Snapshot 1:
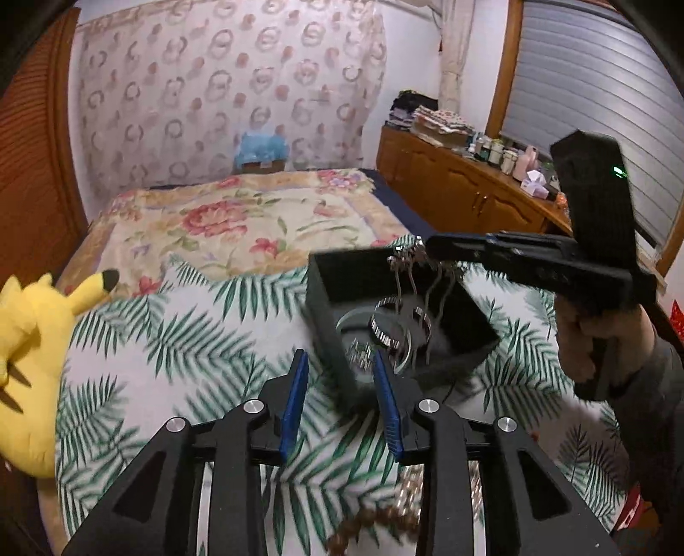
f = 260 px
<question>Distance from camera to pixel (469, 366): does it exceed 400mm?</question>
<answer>No.</answer>
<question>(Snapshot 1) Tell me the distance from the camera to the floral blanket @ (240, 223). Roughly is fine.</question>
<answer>878mm.</answer>
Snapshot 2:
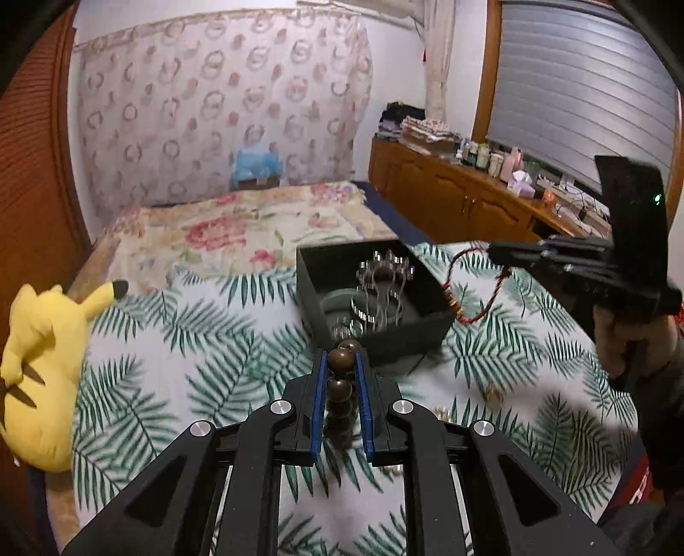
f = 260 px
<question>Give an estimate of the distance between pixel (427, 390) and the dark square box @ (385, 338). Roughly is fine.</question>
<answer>70mm.</answer>
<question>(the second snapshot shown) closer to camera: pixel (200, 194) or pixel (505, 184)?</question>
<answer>Pixel (505, 184).</answer>
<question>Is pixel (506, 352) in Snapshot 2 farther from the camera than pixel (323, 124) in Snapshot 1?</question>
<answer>No.</answer>
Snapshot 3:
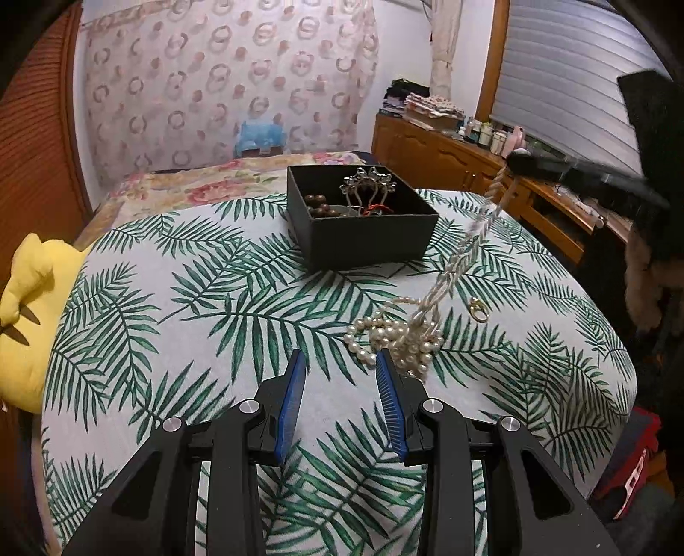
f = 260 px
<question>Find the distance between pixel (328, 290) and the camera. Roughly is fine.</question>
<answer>226mm.</answer>
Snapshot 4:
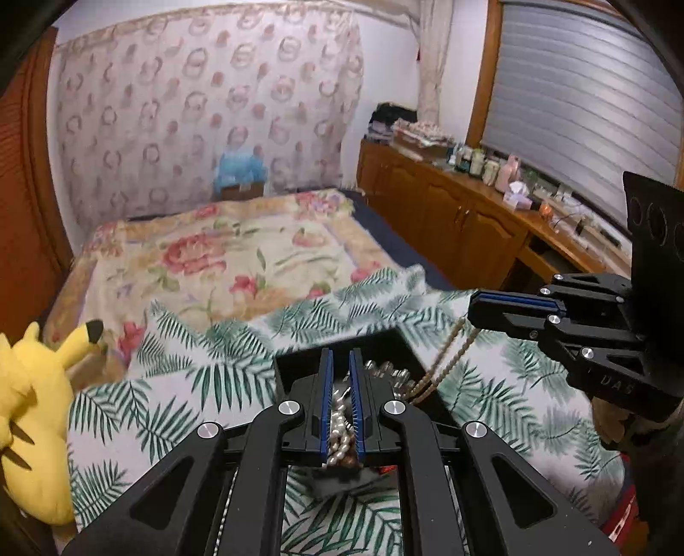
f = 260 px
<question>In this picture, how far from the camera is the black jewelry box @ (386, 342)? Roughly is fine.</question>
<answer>262mm.</answer>
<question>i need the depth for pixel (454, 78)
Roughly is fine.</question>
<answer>1337mm.</answer>
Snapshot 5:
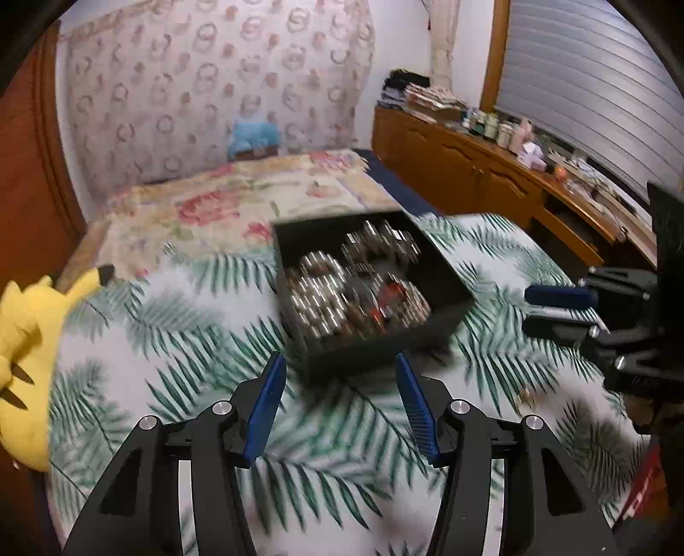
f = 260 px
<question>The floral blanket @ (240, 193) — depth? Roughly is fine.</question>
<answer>956mm.</answer>
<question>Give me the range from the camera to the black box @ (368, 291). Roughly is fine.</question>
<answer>213mm.</answer>
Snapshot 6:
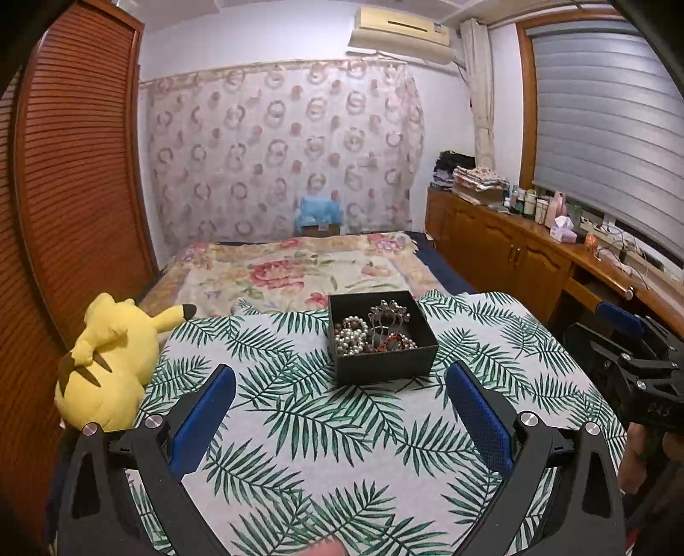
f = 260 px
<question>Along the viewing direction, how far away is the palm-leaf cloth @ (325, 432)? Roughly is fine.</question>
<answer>263mm.</answer>
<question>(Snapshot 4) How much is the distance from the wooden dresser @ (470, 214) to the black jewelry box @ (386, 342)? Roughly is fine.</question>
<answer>1262mm.</answer>
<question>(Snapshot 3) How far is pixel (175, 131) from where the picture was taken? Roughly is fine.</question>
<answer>1365mm.</answer>
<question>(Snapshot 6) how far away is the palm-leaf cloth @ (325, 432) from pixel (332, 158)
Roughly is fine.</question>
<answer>2057mm.</answer>
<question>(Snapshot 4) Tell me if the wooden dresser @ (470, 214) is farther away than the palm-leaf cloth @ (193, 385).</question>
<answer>Yes.</answer>
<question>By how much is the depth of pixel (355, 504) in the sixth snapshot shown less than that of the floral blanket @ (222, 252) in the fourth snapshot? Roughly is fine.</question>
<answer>703mm.</answer>
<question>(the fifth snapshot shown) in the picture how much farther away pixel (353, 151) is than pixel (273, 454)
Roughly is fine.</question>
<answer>1172mm.</answer>
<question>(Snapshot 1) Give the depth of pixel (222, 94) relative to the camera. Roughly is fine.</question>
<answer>1268mm.</answer>
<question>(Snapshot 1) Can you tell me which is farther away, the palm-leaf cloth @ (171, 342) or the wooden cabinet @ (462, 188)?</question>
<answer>The wooden cabinet.</answer>
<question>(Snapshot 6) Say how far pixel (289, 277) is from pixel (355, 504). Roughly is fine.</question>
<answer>1031mm.</answer>
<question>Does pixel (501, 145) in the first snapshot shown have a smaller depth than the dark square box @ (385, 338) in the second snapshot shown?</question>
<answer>No.</answer>
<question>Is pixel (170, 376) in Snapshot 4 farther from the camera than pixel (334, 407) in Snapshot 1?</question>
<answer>Yes.</answer>
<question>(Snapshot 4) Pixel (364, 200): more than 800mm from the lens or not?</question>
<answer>Yes.</answer>
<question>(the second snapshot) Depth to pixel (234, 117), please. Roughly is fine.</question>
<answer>1466mm.</answer>
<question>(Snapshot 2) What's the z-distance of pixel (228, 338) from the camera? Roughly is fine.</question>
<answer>244mm.</answer>
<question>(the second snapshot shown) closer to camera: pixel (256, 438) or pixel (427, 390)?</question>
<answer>Pixel (256, 438).</answer>
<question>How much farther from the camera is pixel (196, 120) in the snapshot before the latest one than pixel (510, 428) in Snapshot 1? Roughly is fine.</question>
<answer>1265mm.</answer>
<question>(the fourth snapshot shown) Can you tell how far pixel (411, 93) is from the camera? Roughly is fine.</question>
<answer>1722mm.</answer>
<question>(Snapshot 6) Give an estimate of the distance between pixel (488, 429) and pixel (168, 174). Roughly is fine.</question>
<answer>2377mm.</answer>
